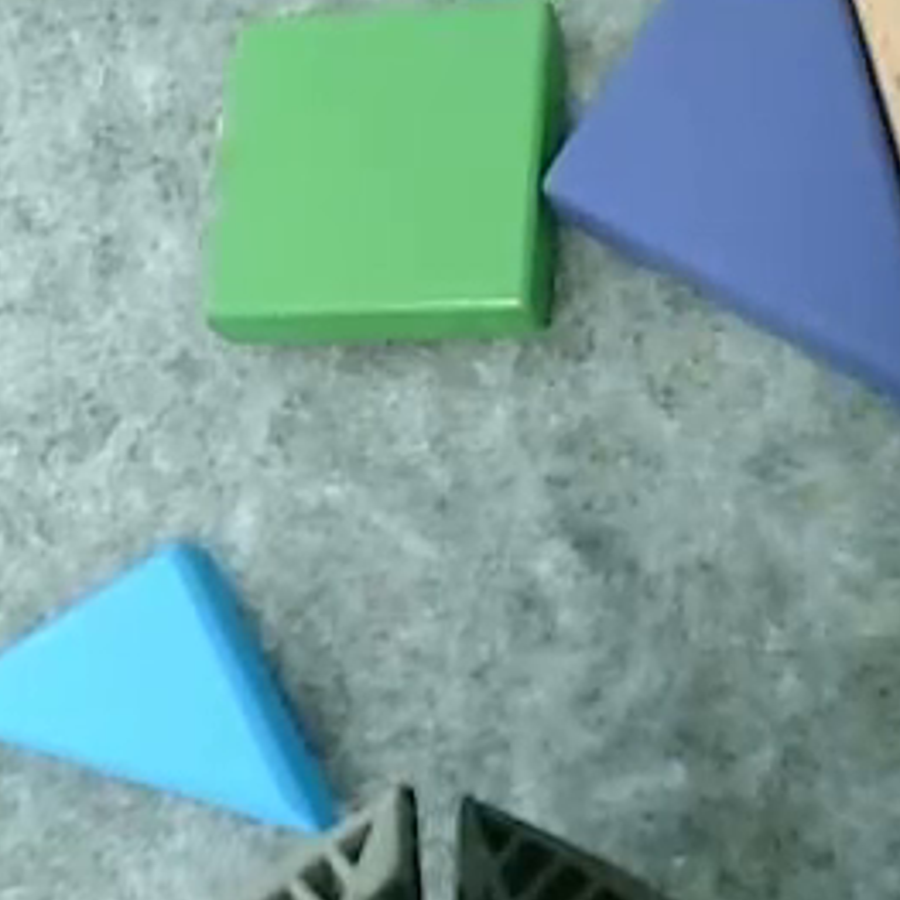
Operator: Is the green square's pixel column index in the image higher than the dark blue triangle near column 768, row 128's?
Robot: no
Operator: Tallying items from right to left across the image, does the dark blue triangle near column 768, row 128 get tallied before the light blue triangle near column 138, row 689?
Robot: yes
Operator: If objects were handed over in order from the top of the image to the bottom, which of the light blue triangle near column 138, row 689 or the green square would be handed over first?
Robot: the green square
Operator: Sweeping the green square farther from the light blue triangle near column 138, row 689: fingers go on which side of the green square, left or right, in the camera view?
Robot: left
